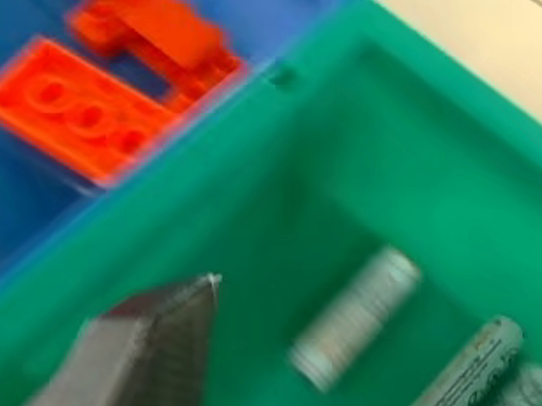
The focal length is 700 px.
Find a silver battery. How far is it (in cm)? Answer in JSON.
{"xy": [350, 323], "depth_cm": 21.1}
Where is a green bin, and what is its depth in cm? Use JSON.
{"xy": [341, 193], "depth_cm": 22.3}
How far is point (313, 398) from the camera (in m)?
0.21
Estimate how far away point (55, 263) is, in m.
0.14
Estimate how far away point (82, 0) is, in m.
0.25
